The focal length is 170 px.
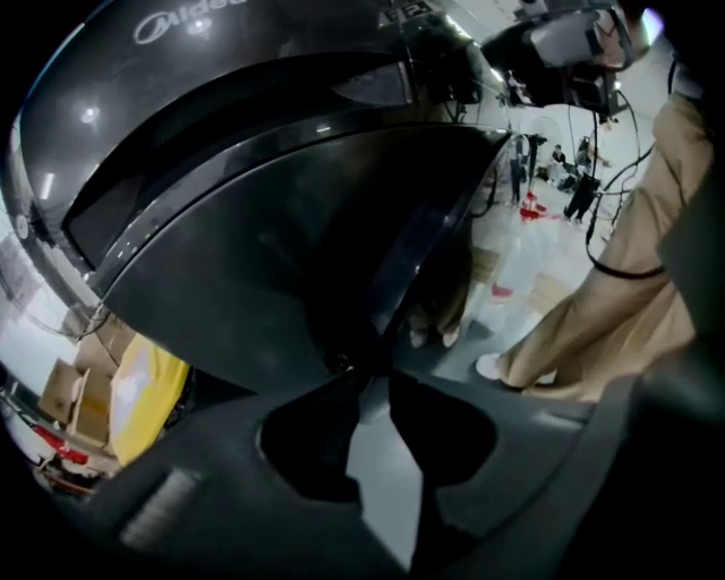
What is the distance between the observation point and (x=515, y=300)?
53.0 centimetres

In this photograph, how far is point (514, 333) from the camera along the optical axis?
2.008 ft

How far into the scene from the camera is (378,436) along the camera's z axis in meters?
0.490

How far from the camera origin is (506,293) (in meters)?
0.511

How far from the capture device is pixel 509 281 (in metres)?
0.471
